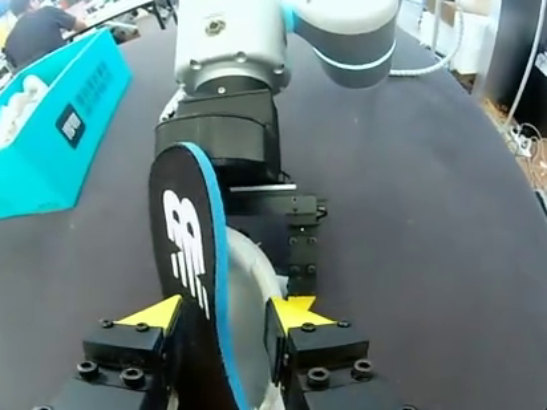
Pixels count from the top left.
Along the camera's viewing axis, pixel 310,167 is 32.2 centimetres out.
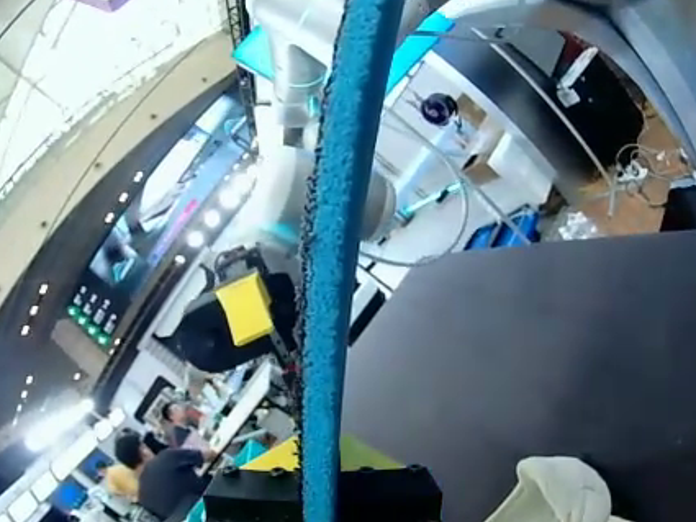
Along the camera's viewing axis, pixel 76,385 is 477.8 centimetres out.
